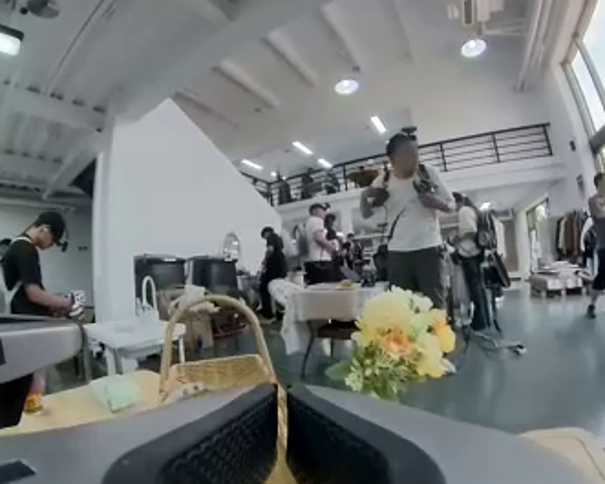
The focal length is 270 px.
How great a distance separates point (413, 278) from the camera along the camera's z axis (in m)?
1.78

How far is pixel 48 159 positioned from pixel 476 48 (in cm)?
715.0

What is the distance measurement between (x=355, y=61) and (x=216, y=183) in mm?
3902

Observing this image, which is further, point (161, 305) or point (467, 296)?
point (467, 296)

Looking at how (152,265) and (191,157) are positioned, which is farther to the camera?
(191,157)

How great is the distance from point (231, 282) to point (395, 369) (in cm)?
314.4

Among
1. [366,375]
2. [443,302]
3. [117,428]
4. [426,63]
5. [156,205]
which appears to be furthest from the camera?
[426,63]

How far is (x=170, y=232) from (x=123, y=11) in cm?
209.2

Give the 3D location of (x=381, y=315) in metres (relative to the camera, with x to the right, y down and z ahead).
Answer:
(0.106, 0.098, 0.359)

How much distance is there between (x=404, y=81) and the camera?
5226 millimetres

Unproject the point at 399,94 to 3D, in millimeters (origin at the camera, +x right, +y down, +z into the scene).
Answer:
(2071, -3136, 5345)

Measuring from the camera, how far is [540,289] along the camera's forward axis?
3700 millimetres

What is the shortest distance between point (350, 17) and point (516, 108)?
3624 mm

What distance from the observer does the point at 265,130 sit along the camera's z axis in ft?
21.49

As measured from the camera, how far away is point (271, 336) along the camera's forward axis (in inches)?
120.94

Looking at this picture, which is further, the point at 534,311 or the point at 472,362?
the point at 534,311

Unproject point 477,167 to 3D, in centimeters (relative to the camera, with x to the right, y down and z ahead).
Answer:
(345.5, -147.9, 488.8)

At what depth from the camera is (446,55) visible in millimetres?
4756

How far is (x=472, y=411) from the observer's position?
1.20 m

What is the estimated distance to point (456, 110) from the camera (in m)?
4.99

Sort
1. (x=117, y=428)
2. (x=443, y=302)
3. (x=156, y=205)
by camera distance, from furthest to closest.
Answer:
(x=156, y=205), (x=443, y=302), (x=117, y=428)

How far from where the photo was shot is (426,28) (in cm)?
413.7

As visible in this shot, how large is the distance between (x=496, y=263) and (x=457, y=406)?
6.205ft
